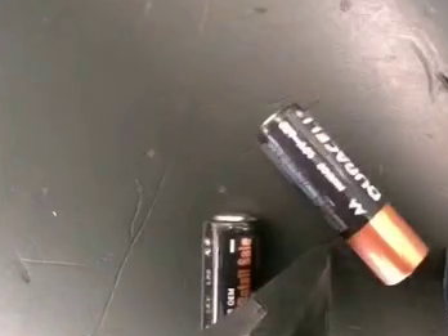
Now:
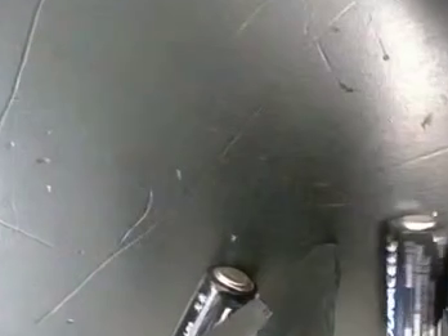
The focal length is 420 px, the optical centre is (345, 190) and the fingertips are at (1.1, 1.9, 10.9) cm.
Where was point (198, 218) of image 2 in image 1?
[185, 185]
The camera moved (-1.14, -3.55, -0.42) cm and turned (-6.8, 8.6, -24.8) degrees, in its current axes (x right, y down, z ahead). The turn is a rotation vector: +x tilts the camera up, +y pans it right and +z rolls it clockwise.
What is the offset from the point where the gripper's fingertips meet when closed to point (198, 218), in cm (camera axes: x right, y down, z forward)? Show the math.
In image 1: (185, 185)
Lens distortion: small
Corrected for the turn = (185, 185) rotated by (6.8, -8.6, 24.8) degrees = (136, 47)
Parallax in y = 47 - 218 = -171 px
Pixels from centre = 47 - 190 = -143 px
Depth = (focal length * move down - pixels from centre * move ahead) / parallax = (420 * (-3.55) - (-143) * (-0.42)) / (-171) = (-1491 - 60.06) / (-171) = -1551.06 / (-171) = 9.1 cm
Right of the camera = (x - centre x) * depth / focal length = (198 - 345) * 9.1 / 420 = -3.2 cm
Down from the camera = (y - centre y) * depth / focal length = (218 - 190) * 9.1 / 420 = 0.6 cm
Offset = (right, down, depth) - fingertips = (-3.2, 0.6, 9.1) - (1.1, 1.9, 10.9) = (-4.3, -1.3, -1.8) cm
Would the fingertips close on that exact spot? no
